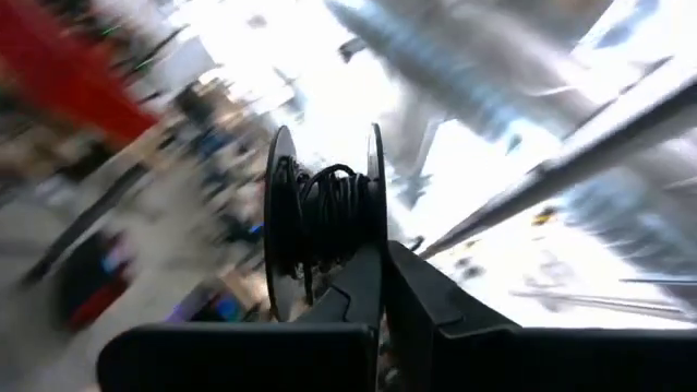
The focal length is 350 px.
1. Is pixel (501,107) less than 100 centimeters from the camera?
nope
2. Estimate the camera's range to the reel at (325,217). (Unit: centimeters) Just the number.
11.5
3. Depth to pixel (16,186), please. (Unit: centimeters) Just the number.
194.1
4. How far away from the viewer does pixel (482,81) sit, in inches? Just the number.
94.8
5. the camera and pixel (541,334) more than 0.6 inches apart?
yep
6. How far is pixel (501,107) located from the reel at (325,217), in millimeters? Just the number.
2663
